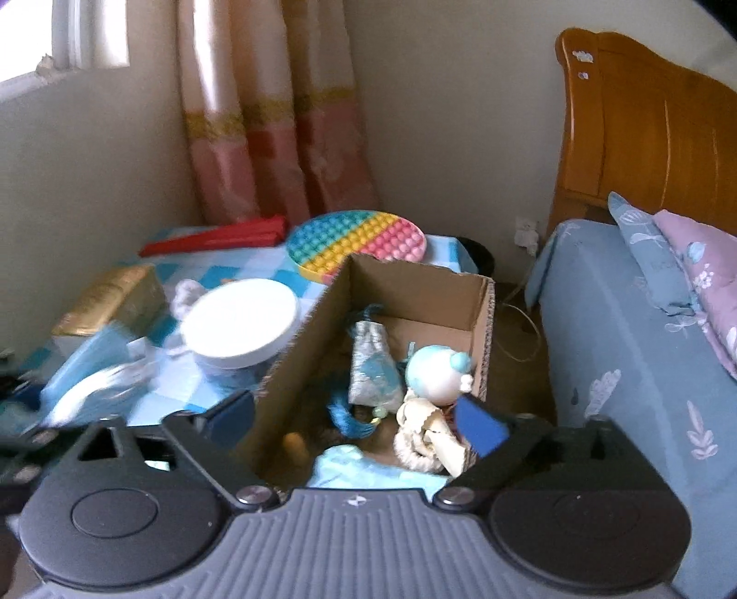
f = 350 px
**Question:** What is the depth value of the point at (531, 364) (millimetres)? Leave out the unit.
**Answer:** 951

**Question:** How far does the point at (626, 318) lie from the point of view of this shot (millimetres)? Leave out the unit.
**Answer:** 494

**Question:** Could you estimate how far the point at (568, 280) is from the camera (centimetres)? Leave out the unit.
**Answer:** 75.2

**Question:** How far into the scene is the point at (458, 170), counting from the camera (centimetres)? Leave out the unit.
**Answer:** 101.4

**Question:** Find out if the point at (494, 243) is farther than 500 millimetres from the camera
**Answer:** Yes.

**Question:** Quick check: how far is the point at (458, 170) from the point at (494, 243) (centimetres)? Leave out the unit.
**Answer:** 29.6

